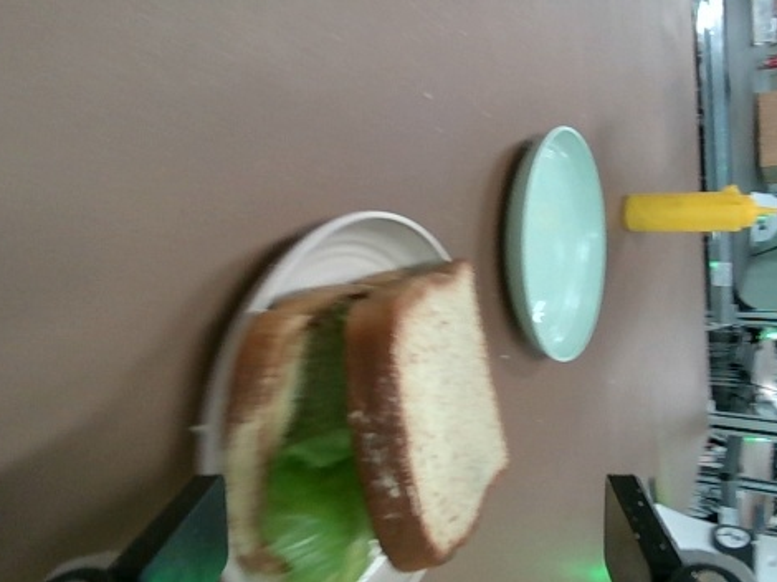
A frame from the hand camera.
the blue plate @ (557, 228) approach-axis distance ahead of gripper:
0.431 m
sideways offset of the blue plate from fingertips:
0.101 m to the right
